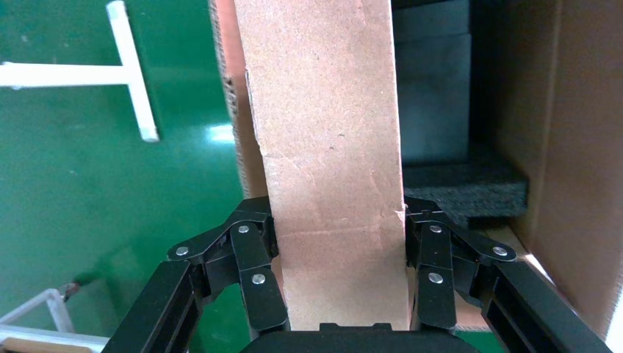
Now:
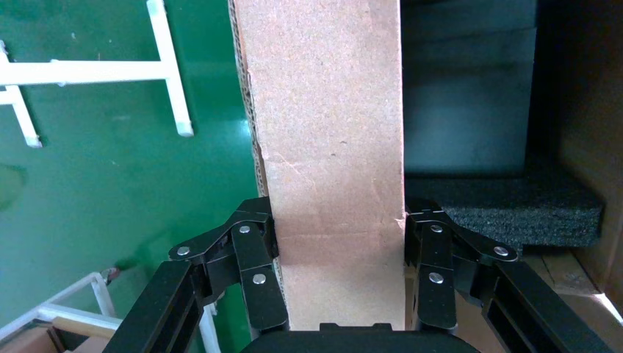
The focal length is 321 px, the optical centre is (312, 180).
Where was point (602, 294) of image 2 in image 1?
[531, 254]
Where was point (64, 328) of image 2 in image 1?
[18, 349]
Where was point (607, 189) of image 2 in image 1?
[530, 167]
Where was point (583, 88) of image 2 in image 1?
[509, 85]
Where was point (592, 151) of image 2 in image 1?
[518, 137]
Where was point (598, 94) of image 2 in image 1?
[519, 89]
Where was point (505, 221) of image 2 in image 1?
[452, 198]
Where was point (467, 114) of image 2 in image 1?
[418, 108]
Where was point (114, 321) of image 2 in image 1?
[75, 337]
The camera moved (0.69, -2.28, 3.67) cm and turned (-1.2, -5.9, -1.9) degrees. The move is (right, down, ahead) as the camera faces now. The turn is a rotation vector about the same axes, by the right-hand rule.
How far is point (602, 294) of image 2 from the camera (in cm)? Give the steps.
Match in image 1: (531, 254)
Lens distortion: small
Corrected for the turn = (531, 254) rotated by (1.2, 5.9, 1.9) degrees = (579, 261)
Disparity in y = 261 - 294 = -33 px
Pixels from centre = 261 - 180 = 81 px
Depth = (focal length × move down - pixels from centre × move ahead) / disparity = (321 × (-2.28) - 81 × 3.67) / (-33) = (-731.88 - 297.27) / (-33) = -1029.15 / (-33) = 31.2 cm
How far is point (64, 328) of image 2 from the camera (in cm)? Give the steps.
Match in image 1: (18, 349)
Lens distortion: small
Corrected for the turn = (18, 349) rotated by (1.2, 5.9, 1.9) degrees = (72, 319)
Disparity in y = 319 - 328 = -9 px, too small to triangulate
Depth ≈ 146.2 cm
